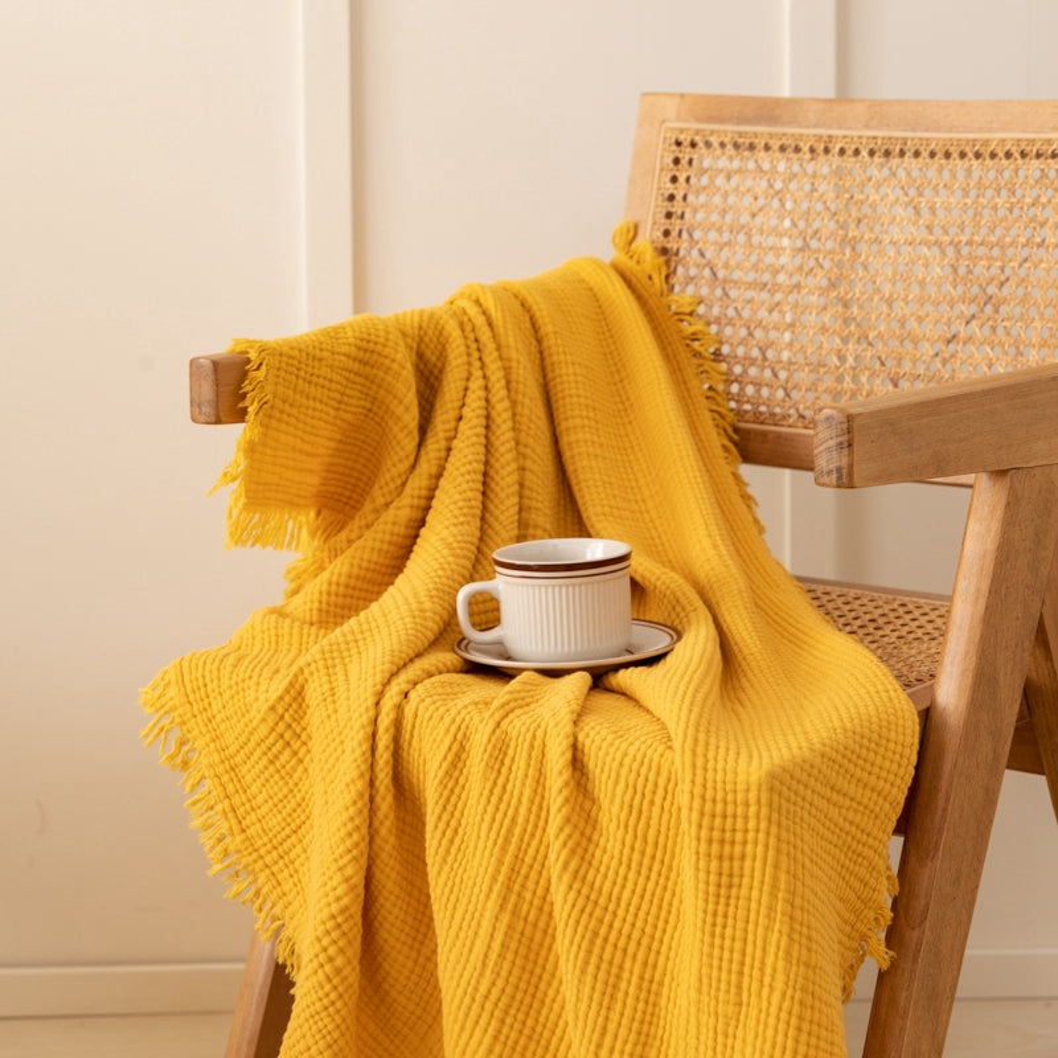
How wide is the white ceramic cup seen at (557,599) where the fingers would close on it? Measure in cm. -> approx. 7.9cm
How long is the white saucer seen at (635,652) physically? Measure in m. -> approx. 0.143m
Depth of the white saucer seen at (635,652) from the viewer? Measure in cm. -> approx. 144.9cm
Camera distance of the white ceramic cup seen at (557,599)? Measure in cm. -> approx. 142.2cm
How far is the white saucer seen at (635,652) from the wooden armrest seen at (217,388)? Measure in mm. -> approx. 322mm
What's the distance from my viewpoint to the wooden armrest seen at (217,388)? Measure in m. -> approx. 1.432m
